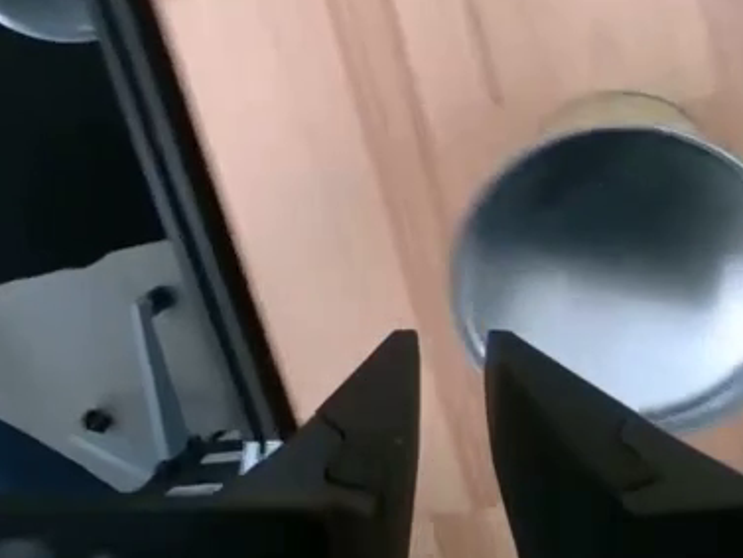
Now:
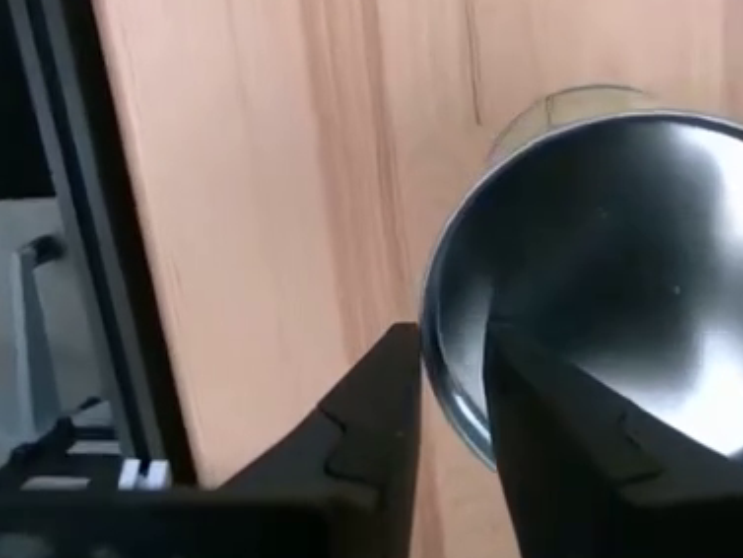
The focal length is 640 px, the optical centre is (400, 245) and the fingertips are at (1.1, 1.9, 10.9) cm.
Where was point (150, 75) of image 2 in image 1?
[227, 121]
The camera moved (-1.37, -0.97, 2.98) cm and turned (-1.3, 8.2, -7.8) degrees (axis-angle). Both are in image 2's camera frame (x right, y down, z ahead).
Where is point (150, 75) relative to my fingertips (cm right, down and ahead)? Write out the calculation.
Match in image 1: (227, 121)
Lens distortion: small
Without the rotation = (227, 121) rotated by (1.3, -8.2, 7.8) degrees = (144, 69)
Shift in x = 144 - 150 = -6 px, too small to triangulate
Depth by eye ~ 20.7 cm
Right of the camera = (x - centre x) * depth / focal length = (150 - 400) * 20.7 / 640 = -8.1 cm
Down from the camera = (y - centre y) * depth / focal length = (75 - 245) * 20.7 / 640 = -5.5 cm
Offset = (right, down, depth) - fingertips = (-8.1, -5.5, 20.7) - (1.1, 1.9, 10.9) = (-9.2, -7.4, 9.8) cm
Is that point where the fingertips would close? no
